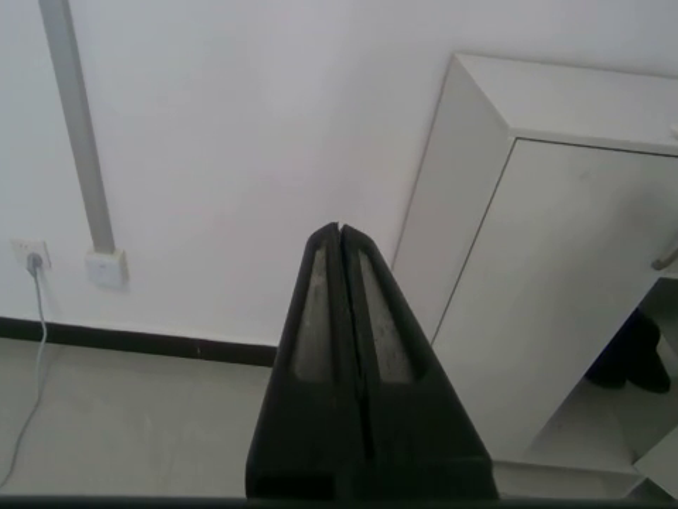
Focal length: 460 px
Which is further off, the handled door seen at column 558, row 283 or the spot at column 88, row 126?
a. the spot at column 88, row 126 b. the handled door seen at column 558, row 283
a
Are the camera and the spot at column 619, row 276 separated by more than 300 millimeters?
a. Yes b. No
a
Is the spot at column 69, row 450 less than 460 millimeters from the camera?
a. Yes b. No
b
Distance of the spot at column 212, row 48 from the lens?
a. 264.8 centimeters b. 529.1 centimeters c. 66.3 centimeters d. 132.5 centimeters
c
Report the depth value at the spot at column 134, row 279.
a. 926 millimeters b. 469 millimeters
a
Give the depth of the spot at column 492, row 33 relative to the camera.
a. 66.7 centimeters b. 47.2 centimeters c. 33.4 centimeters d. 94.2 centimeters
a
